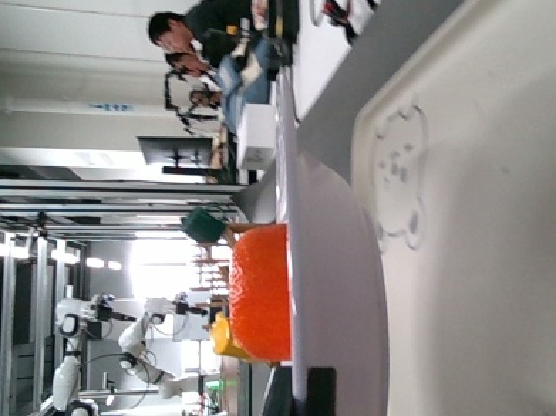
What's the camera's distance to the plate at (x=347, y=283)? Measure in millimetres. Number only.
174

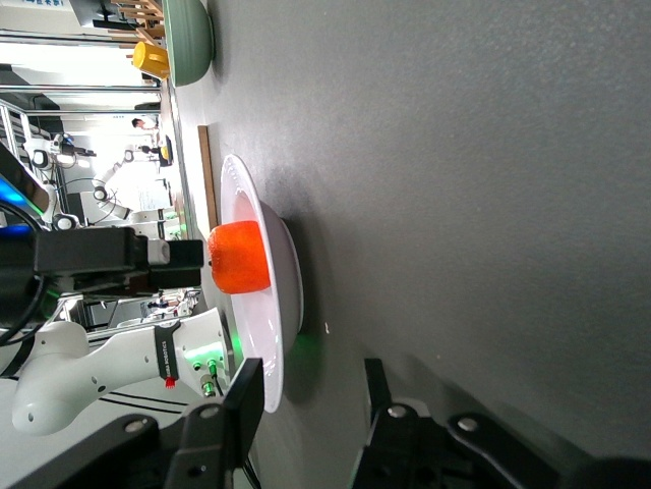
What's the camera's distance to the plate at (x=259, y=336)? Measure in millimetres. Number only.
383

